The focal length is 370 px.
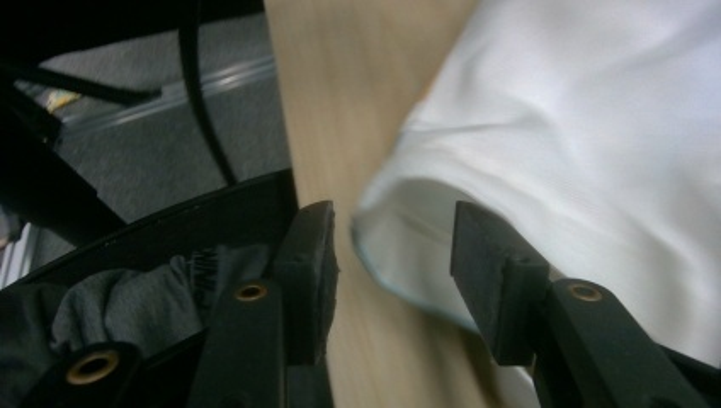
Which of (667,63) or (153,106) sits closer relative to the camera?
(667,63)

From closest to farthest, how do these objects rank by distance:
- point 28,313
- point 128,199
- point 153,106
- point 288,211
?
1. point 28,313
2. point 288,211
3. point 128,199
4. point 153,106

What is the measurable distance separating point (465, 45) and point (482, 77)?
0.023 metres

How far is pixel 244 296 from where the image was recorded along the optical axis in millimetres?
69

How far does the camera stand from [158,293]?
0.227m

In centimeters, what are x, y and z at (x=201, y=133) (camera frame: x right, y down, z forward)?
(-45.9, -20.5, 107.0)

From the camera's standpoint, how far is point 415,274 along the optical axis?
0.469 feet

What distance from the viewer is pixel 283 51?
0.220 m

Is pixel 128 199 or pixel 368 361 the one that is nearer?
pixel 368 361

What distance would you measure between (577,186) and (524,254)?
0.094 m

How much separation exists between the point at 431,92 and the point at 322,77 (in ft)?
0.218

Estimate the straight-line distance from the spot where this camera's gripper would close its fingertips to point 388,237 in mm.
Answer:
39

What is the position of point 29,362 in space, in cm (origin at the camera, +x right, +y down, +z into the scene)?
(-17.8, 8.6, 19.9)

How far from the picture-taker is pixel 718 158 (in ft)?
0.449

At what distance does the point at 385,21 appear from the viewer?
0.217m

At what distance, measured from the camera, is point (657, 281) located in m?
0.131

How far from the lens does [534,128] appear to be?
15.7 cm

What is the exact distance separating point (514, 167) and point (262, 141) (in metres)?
0.931

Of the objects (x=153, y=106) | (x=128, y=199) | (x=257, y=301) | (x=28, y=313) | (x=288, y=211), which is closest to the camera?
(x=257, y=301)

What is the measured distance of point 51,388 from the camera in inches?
2.01

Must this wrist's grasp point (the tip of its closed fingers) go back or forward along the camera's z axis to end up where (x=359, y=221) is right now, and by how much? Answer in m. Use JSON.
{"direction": "forward", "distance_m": 0.043}

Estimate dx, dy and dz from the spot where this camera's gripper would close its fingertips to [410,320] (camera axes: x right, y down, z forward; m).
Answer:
(0.010, 0.037, 0.027)

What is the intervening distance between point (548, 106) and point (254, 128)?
967 millimetres

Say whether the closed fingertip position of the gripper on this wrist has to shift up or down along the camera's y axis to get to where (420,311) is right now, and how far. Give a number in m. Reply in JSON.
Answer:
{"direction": "down", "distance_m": 0.034}

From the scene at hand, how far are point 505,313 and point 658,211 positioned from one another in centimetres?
11.0

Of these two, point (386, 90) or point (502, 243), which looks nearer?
point (502, 243)

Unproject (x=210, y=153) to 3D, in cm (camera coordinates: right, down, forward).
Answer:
(-41.9, -14.0, 103.2)
